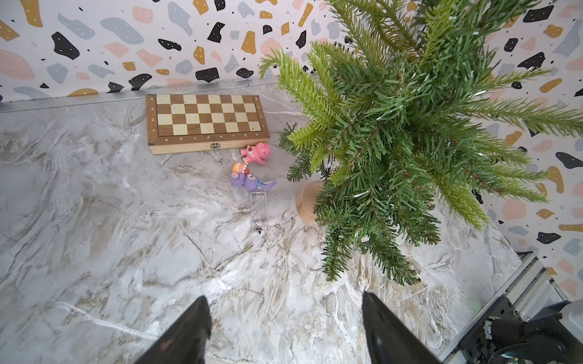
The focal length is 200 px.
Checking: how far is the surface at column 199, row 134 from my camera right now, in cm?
41.6 cm.
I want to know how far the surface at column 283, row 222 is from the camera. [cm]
42.5 cm.
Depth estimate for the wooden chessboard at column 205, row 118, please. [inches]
17.0 in.
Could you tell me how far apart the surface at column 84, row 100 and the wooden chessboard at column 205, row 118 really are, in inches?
9.4 in.
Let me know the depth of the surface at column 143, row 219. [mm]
358 mm.
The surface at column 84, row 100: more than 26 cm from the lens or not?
Yes.
